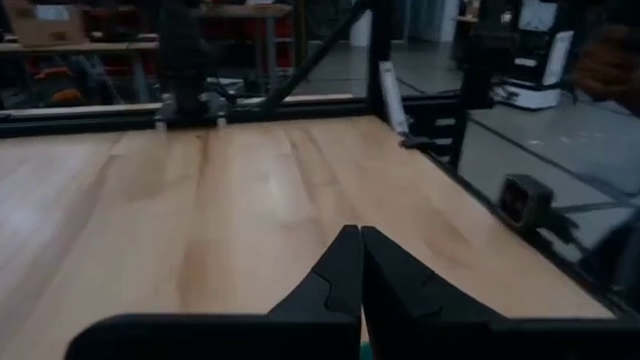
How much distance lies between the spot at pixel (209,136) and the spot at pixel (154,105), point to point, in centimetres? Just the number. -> 23.2
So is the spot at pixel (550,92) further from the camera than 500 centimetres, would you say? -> Nope
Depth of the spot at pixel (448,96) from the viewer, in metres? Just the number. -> 0.785
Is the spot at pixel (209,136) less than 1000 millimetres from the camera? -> Yep
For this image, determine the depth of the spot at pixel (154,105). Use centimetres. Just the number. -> 79.2
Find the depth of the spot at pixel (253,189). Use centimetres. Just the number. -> 47.2
